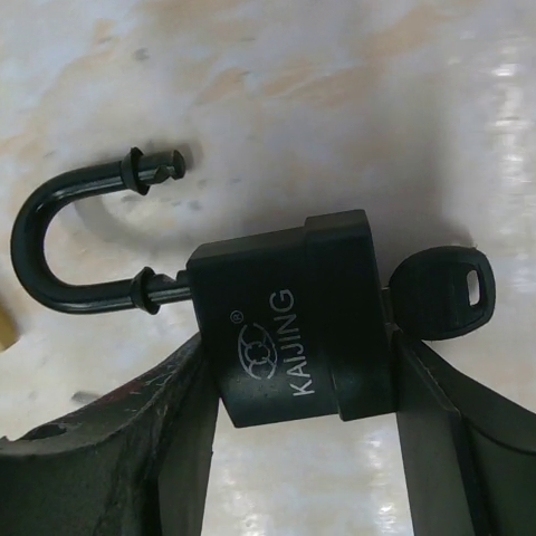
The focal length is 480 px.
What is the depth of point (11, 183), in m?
0.15
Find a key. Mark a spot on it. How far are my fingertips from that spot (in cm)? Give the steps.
Where the fingertips would meet: at (313, 338), depth ≈ 14.9 cm
Key: at (442, 290), depth ≈ 13.4 cm
Ahead = object depth - fingertip depth = 13.4 - 14.9 = -1.5 cm
Right of the fingertips ≈ 3.6 cm
Down from the fingertips ≈ -1.5 cm
Distance = √(ahead² + right² + down²) = √((-1.5)² + 3.6² + (-1.5)²) = 4.2 cm
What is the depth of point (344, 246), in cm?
11.8
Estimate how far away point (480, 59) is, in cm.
12.1
